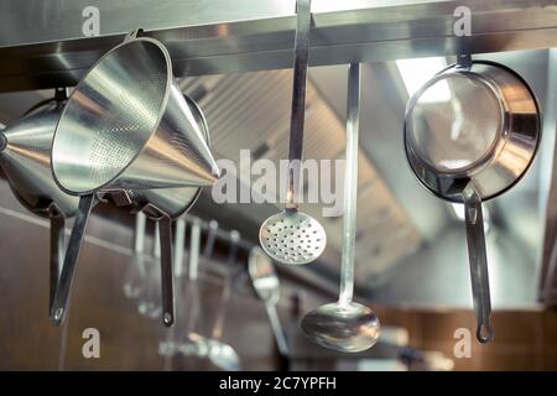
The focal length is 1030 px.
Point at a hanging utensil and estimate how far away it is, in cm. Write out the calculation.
Position in the image: (472, 150)
Edge pixels: (467, 56), (479, 340)
Span in the image = √((479 − 467)² + (340 − 56)²) = 284 px
Actual span ≈ 39.7 cm
Distance = focal length × actual span / span in the image = 1030 × 39.7 / 284 = 144.0 cm
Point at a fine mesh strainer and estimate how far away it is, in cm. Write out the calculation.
Position in the image: (125, 140)
Edge pixels: (58, 323), (157, 41)
Span in the image = √((157 − 58)² + (323 − 41)²) = 299 px
Actual span ≈ 40.6 cm
Distance = focal length × actual span / span in the image = 1030 × 40.6 / 299 = 139.9 cm
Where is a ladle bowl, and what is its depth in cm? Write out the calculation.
Position in the image: (342, 327)
Edge pixels: (302, 323), (379, 329)
Span in the image = √((379 − 302)² + (329 − 323)²) = 77 px
Actual span ≈ 10.5 cm
Distance = focal length × actual span / span in the image = 1030 × 10.5 / 77 = 140.5 cm
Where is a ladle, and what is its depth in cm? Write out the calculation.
Position in the image: (347, 312)
Edge pixels: (342, 349), (357, 64)
Span in the image = √((357 − 342)² + (349 − 64)²) = 285 px
Actual span ≈ 39.0 cm
Distance = focal length × actual span / span in the image = 1030 × 39.0 / 285 = 140.9 cm
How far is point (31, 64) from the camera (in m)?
1.524
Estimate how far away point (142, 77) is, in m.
1.413
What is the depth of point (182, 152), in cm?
132.3
